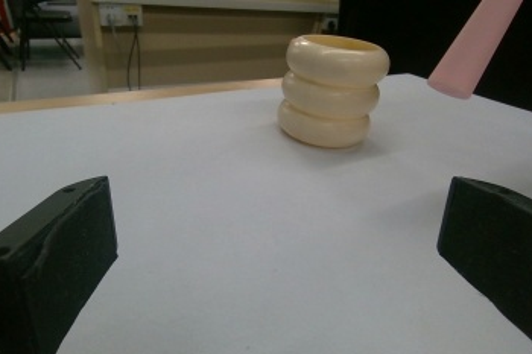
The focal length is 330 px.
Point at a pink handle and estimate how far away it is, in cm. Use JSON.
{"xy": [455, 76], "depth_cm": 22.2}
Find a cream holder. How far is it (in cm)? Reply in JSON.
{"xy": [339, 64], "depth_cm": 30.2}
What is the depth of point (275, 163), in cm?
31.7
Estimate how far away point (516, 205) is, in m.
0.073
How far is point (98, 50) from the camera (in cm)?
144.9
